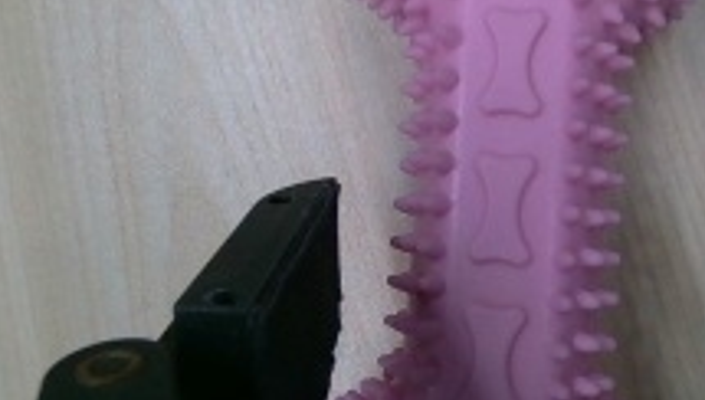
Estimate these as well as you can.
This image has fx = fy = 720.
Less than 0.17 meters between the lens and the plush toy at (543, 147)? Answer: I can't spot any plush toy.
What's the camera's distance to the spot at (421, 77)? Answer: About 0.104 meters
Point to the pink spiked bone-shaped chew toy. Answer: (509, 211)
